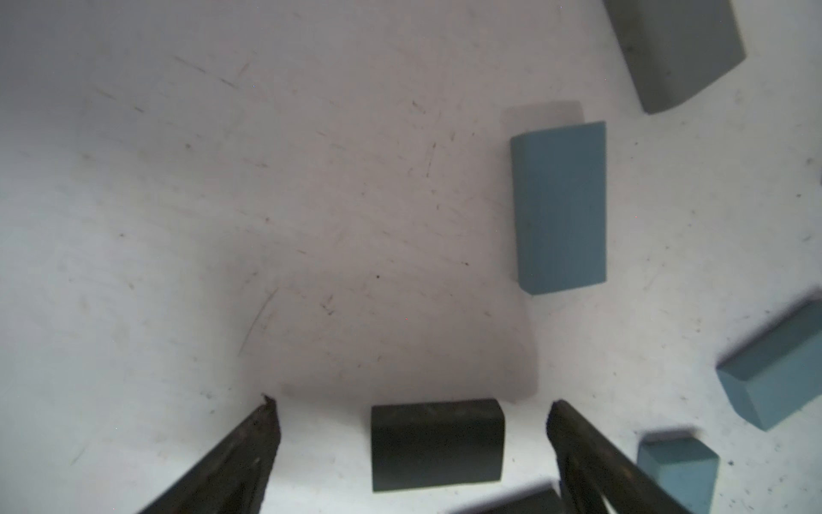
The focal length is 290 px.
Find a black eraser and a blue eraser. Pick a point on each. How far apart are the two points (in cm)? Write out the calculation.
Black eraser: pixel (438, 445), depth ~ 9.4 cm
Blue eraser: pixel (557, 207), depth ~ 8.3 cm
Gap in the image plane ~ 7.8 cm
Depth gap = 9.4 - 8.3 = 1.1 cm
Total distance = sqrt(gap in the image plane**2 + depth gap**2) = sqrt(7.8**2 + 1.1**2) = 7.9 cm
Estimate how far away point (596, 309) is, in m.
0.101
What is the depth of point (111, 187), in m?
0.079
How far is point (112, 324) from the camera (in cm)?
8.7
